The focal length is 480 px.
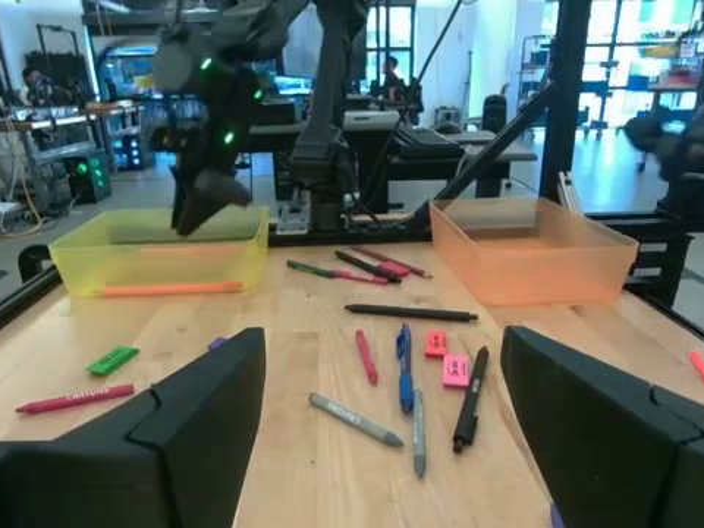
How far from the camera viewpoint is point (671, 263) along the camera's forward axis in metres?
0.806

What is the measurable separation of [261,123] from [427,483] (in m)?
1.075

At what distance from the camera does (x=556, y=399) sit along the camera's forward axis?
8.5 centimetres

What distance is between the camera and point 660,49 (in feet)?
13.004

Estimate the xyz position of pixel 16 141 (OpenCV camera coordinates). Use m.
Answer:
(-2.754, -1.007, 3.820)

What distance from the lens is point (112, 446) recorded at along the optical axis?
0.056m

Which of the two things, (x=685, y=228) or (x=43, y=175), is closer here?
(x=685, y=228)

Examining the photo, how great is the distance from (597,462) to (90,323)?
55.5cm

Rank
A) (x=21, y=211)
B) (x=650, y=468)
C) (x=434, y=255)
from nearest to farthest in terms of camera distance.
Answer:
(x=650, y=468)
(x=434, y=255)
(x=21, y=211)

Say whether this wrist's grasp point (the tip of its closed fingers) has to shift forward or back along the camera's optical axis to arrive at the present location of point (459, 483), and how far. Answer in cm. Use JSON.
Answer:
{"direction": "forward", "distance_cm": 19.4}

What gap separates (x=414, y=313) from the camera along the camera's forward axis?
1.707 ft

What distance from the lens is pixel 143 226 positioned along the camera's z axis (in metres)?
0.732

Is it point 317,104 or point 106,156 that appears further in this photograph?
point 106,156

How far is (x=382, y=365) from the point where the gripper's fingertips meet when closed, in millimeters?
331

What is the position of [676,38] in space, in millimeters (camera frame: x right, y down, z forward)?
(2664, -1849, 3918)

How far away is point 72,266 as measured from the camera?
0.568 meters

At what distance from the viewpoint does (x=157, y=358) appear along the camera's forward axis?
449mm

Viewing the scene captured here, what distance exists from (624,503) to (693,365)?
17.48 inches

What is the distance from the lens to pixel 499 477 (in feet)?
1.009

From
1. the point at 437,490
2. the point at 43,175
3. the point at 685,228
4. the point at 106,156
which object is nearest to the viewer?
the point at 437,490

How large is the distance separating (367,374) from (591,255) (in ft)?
0.947

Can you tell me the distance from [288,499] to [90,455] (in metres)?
0.281

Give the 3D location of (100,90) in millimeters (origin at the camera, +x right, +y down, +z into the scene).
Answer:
(-2513, -1736, 4675)

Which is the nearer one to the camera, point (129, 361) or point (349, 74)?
point (129, 361)

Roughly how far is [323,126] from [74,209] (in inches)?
181.24

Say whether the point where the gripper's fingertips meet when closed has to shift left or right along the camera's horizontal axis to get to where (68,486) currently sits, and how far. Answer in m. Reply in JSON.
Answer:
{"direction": "left", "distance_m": 0.033}

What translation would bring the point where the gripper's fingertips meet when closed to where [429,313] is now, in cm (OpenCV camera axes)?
(7.5, 3.3, 40.8)
